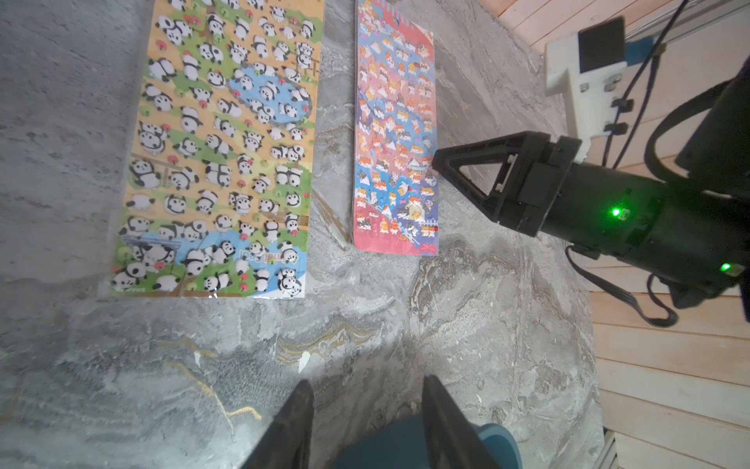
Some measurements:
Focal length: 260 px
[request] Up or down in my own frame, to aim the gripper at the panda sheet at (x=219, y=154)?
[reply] Up
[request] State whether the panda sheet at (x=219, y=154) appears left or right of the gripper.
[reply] Left
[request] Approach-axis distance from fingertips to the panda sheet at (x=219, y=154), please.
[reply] 9.8 cm
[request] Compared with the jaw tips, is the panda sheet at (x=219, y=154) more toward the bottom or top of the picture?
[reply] Top
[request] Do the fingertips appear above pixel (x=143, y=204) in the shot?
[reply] No
